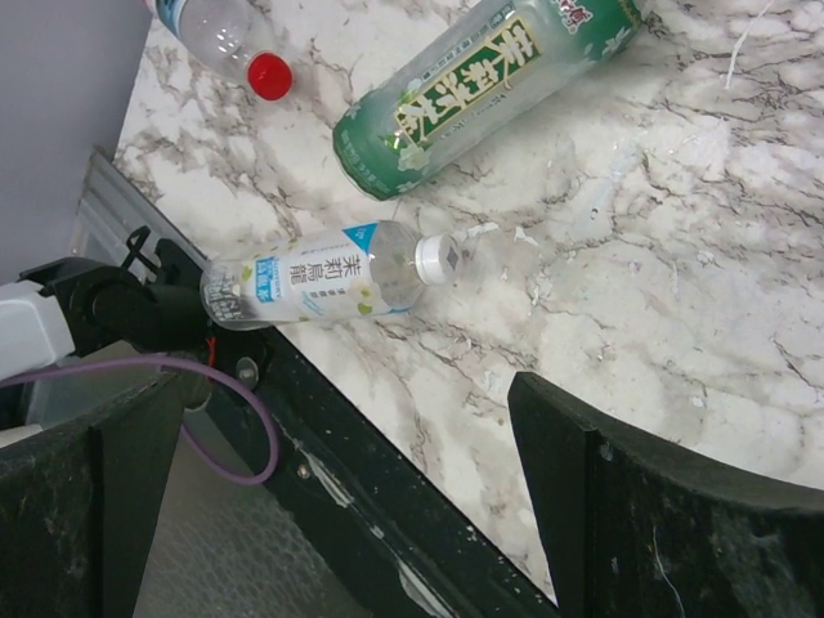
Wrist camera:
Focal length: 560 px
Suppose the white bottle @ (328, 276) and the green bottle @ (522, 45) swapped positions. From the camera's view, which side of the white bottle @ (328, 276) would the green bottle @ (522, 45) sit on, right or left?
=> Left
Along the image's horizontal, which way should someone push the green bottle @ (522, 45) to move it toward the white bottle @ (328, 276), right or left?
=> Left
